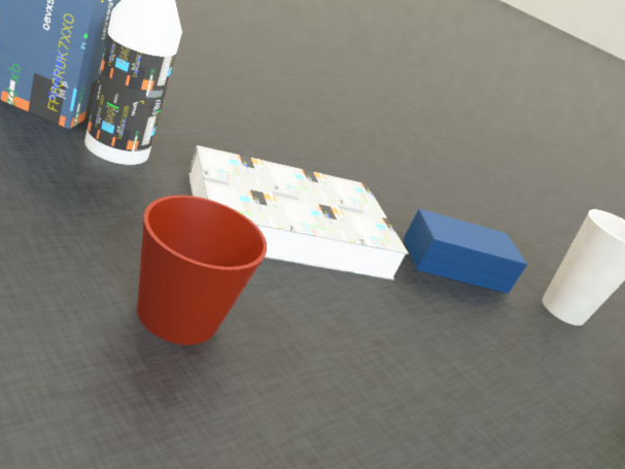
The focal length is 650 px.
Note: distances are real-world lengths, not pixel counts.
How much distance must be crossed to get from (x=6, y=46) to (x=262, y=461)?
1.614ft

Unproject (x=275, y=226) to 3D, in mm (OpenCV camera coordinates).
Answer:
(-34, -7, 589)

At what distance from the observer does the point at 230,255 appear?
494 mm

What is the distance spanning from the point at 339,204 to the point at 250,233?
21.1cm

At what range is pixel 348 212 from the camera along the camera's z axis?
66.8cm

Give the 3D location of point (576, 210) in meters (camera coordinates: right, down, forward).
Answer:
(0.416, -0.037, 1.059)

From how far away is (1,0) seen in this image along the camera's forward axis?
62.1cm

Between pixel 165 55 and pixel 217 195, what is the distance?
142 mm

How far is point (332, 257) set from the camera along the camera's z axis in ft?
2.04

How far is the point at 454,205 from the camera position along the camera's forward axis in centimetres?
88.7

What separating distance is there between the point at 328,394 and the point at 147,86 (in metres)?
0.34

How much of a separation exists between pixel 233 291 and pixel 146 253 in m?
0.06

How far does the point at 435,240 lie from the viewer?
67.2 centimetres

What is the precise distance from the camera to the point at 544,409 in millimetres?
565

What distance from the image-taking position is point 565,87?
2066mm

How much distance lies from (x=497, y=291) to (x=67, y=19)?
0.52 m

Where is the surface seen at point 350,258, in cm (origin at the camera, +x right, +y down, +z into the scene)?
(3.6, 2.3, 62.9)

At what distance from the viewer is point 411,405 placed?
50.3cm
